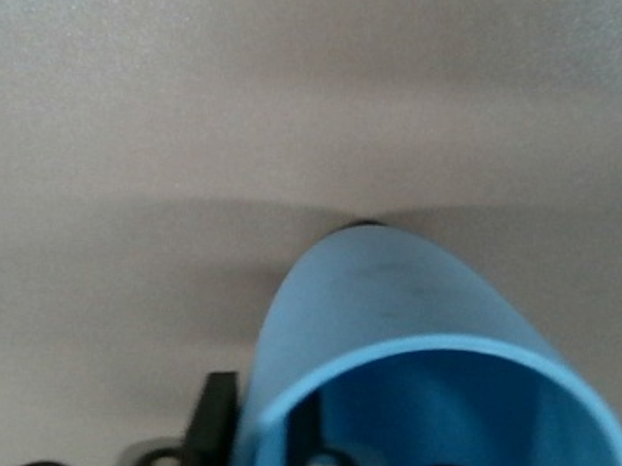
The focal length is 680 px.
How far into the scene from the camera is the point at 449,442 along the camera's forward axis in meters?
0.188

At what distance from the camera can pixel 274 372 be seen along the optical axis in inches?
5.05

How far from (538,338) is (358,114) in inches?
3.79

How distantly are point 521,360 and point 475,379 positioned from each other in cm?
8.0

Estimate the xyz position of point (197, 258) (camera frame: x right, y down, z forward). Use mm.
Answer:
(-36, 8, 216)

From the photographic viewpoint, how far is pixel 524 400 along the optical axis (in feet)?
0.547

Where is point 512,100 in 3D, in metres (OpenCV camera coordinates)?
(0.061, -0.040, 0.203)

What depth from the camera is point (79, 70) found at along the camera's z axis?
19.7 centimetres

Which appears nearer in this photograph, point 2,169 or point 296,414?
point 296,414

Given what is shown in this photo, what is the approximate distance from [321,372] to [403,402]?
0.330ft

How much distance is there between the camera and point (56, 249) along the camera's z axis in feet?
0.703

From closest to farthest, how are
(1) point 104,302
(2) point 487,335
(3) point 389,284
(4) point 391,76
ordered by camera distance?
(2) point 487,335 → (3) point 389,284 → (4) point 391,76 → (1) point 104,302

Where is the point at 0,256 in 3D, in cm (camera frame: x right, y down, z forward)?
(-9.8, 0.7, 21.5)

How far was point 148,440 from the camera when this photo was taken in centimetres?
23.6

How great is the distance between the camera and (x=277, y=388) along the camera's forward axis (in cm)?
12.0

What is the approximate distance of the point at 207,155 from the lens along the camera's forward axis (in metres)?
0.206

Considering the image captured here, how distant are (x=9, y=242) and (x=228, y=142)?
77mm

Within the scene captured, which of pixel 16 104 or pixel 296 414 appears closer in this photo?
pixel 296 414

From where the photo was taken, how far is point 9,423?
23.3 centimetres

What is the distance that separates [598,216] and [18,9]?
0.614 ft

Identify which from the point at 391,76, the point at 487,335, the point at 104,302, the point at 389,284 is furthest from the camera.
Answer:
the point at 104,302

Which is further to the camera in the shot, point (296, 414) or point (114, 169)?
point (114, 169)

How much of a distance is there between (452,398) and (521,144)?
0.079 meters
